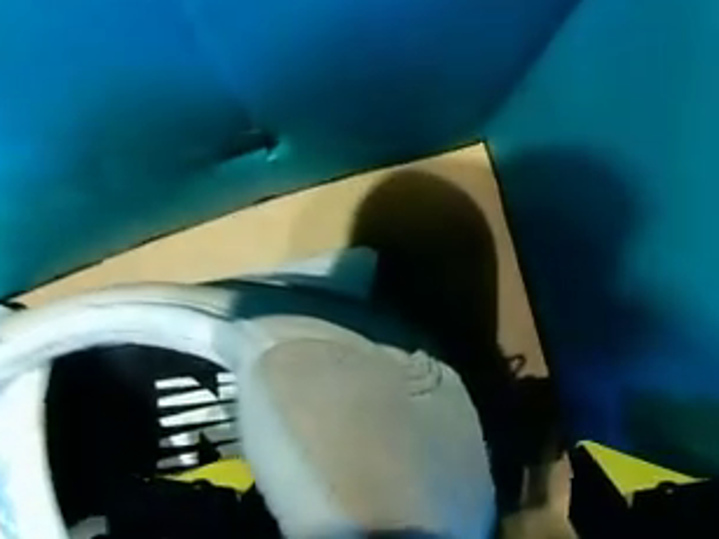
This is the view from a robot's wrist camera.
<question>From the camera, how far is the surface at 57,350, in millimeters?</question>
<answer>80 millimeters.</answer>
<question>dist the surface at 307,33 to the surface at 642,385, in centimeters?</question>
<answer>10.0 centimeters.</answer>
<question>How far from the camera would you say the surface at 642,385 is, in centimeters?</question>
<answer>9.6 centimeters.</answer>
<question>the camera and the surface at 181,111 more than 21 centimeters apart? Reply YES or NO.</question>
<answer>NO.</answer>
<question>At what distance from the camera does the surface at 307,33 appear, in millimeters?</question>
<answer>73 millimeters.</answer>
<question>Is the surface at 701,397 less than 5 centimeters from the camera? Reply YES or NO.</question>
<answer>NO.</answer>
